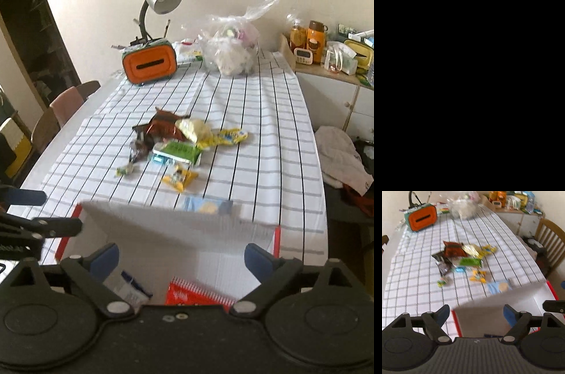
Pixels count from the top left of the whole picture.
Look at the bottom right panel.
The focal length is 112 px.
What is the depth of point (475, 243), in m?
0.518
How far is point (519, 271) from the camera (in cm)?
43.4
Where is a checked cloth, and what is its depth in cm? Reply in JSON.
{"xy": [418, 284], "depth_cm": 37.7}
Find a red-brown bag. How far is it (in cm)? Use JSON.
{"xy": [454, 249], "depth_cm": 42.5}
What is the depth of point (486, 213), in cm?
74.2
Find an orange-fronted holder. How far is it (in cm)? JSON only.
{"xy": [422, 218], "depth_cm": 53.1}
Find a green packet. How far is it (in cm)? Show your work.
Location: (470, 262)
Opposite edges: (460, 260), (481, 263)
Apparent span = √((481 - 460)² + (263 - 260)²) = 21 px
Actual span ≈ 8.4 cm
Distance = focal length × actual span / apparent span = 112 × 8.4 / 21 = 44.8 cm
